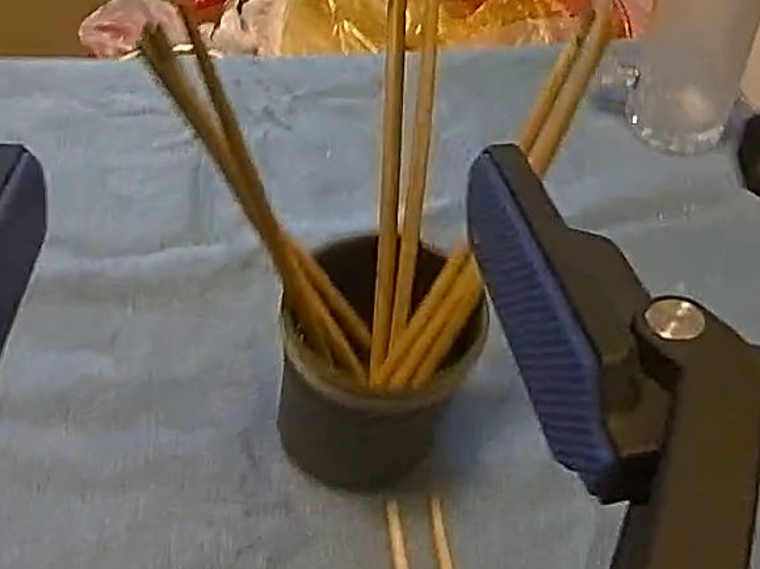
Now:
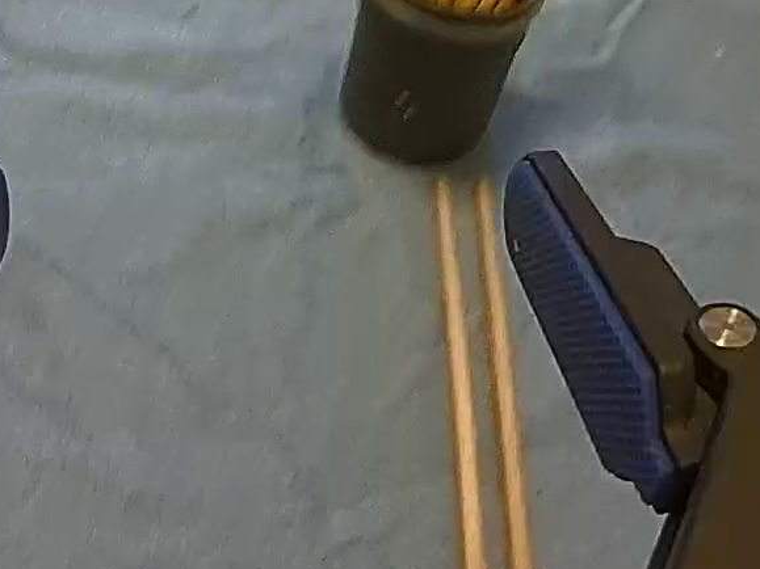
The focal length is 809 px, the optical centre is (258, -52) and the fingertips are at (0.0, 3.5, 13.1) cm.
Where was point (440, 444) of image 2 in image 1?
out of view
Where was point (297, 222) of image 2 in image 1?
[246, 567]
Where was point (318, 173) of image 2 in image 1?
[262, 513]
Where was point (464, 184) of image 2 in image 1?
[415, 501]
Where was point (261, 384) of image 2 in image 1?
out of view
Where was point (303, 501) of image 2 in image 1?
out of view
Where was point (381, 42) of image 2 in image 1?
[312, 404]
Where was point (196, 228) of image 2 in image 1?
out of view
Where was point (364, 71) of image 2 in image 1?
[299, 416]
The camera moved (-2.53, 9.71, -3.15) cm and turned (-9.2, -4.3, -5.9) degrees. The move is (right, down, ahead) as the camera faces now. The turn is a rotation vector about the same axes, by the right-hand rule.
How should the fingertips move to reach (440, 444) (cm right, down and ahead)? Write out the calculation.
Same point in image 1: out of view, so can't triangulate
Estimated depth ≈ 25.6 cm
Right of the camera ≈ 6.8 cm
Down from the camera ≈ 18.6 cm
Offset = (right, down, depth) − fingertips = (6.8, 18.6, 25.6) − (0.0, 3.5, 13.1) = (6.8, 15.1, 12.5) cm
Between the fingers? no
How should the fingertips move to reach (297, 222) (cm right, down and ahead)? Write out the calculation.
Same point in image 1: (246, 567)
Lens distortion: too large to triangulate
Estimated depth ≈ 34.1 cm
Right of the camera ≈ 1.7 cm
Down from the camera ≈ 12.0 cm
Offset = (right, down, depth) − fingertips = (1.7, 12.0, 34.1) − (0.0, 3.5, 13.1) = (1.7, 8.5, 21.0) cm
Between the fingers? no
